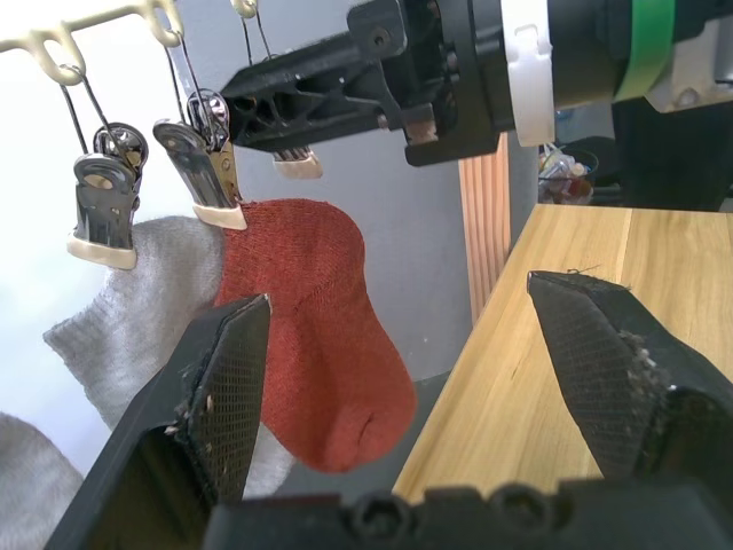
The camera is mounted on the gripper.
the spot at pixel [477, 434] depth (cm) = 29.6
the spot at pixel [482, 41] observed depth (cm) = 12.0
distance camera to the spot at pixel [690, 427] (cm) = 6.2
the spot at pixel [685, 469] depth (cm) = 6.3
depth at the spot at pixel [474, 41] (cm) = 12.0
